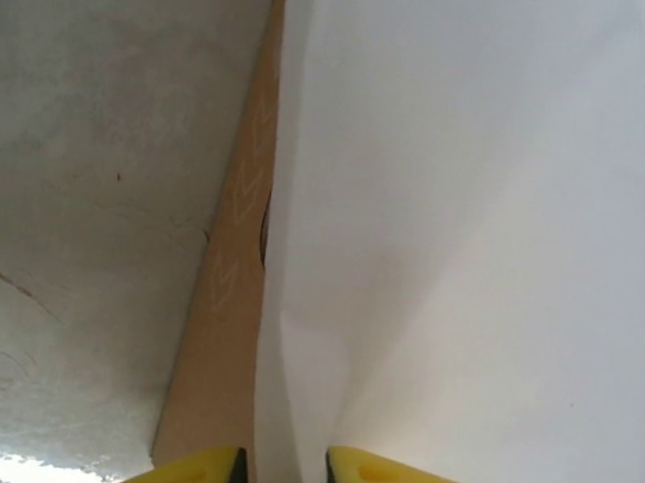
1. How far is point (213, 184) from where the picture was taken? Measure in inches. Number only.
4.8
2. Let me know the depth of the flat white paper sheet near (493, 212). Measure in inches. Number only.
6.5
